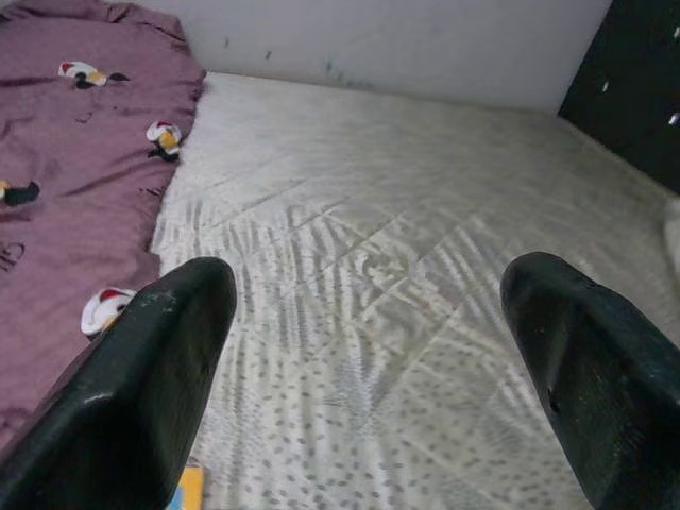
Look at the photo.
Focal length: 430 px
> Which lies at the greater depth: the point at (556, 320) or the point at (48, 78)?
the point at (48, 78)
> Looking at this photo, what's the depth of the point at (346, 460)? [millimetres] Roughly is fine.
430 millimetres
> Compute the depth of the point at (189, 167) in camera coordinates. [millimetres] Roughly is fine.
814 millimetres
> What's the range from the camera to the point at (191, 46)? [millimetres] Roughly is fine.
1212 millimetres
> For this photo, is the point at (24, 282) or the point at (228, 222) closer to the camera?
the point at (24, 282)
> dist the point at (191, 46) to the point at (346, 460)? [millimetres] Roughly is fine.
1200 millimetres
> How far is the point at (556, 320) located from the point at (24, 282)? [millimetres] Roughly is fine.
583 millimetres
